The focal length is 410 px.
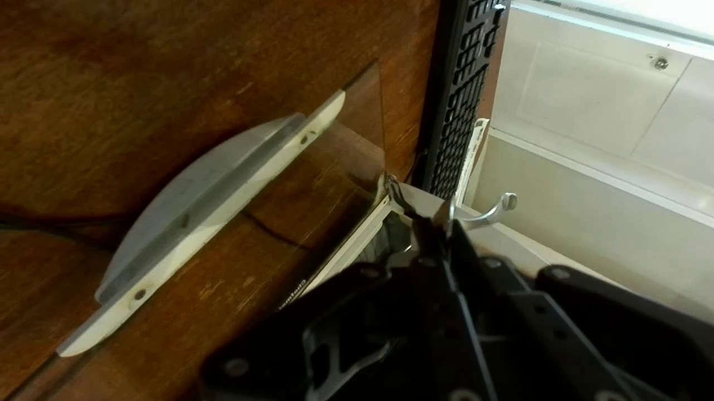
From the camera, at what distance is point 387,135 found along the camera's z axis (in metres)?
0.41

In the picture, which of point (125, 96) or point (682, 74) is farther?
point (682, 74)

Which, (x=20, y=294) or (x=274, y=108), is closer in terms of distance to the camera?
(x=20, y=294)

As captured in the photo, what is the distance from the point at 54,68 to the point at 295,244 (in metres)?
0.23

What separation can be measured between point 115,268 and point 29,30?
109 mm

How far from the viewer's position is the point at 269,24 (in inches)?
9.29

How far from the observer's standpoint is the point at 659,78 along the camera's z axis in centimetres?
211.6

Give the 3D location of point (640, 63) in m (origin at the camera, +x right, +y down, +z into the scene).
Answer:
(1.451, -0.718, 2.121)

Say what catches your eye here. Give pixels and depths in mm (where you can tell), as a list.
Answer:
- spoon [491, 214]
- pale handle bar [240, 206]: 230 mm

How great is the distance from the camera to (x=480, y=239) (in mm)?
368

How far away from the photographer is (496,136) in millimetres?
2994

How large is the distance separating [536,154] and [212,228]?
9.890 feet

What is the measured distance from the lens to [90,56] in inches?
6.77

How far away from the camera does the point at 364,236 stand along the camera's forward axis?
395 millimetres

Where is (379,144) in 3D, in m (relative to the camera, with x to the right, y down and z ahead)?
(0.019, -0.057, 0.402)

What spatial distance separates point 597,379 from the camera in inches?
2.87

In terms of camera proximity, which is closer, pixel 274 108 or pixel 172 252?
pixel 172 252

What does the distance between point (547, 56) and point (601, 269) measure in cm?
178.7
